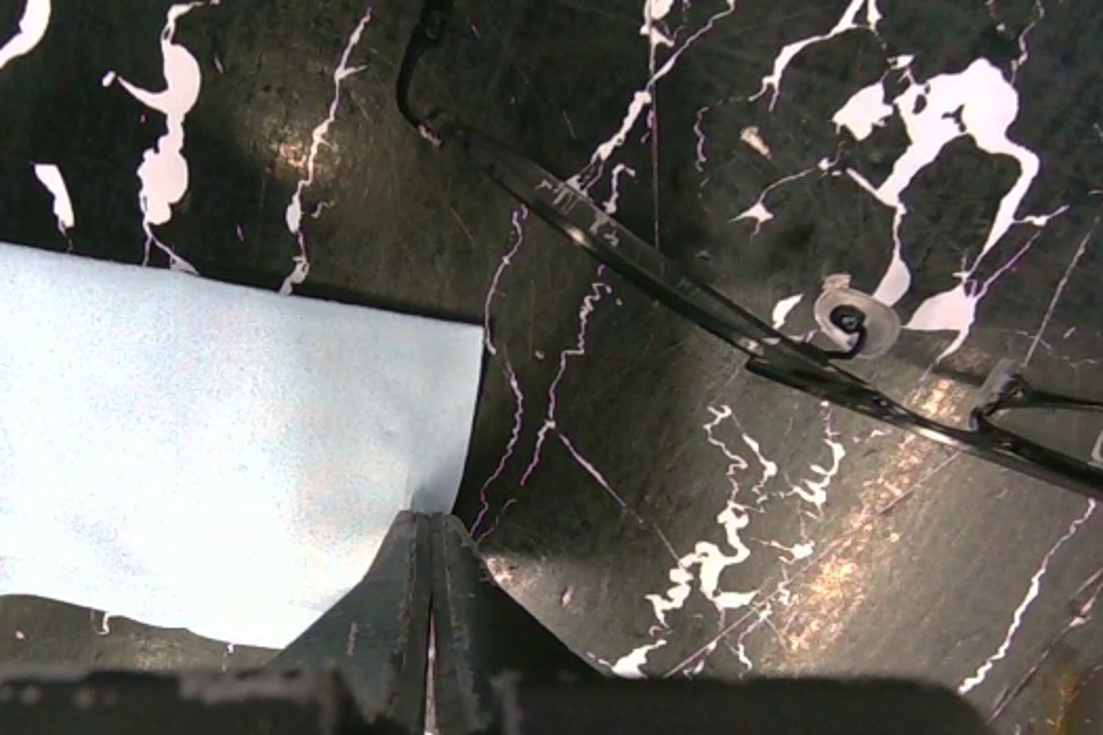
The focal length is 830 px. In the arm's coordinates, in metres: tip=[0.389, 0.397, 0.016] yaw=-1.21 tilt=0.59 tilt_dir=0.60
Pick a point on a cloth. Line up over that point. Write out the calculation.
Cloth: pixel (152, 446)
Where the gripper would land: (430, 525)
Gap right in the picture ≈ -0.051 m
Gap up in the picture ≈ 0.014 m
Picture right, in the arm's axes = (cos(yaw), sin(yaw)) = (cos(-1.21), sin(-1.21)) = (0.353, -0.936)
Picture up, in the arm's axes = (-sin(yaw), cos(yaw)) = (0.936, 0.353)
Move = gap right × picture right + gap up × picture up = -0.051 × (0.353, -0.936) + 0.014 × (0.936, 0.353) = (-0.005, 0.053) m
Target = tip + move = (0.389, 0.397) + (-0.005, 0.053) = (0.384, 0.450) m
Length of the move = √((-0.005)² + 0.053²) = 0.053 m
Lined up before the move (within 0.02 m)? 0.053 ≥ 0.02, so no
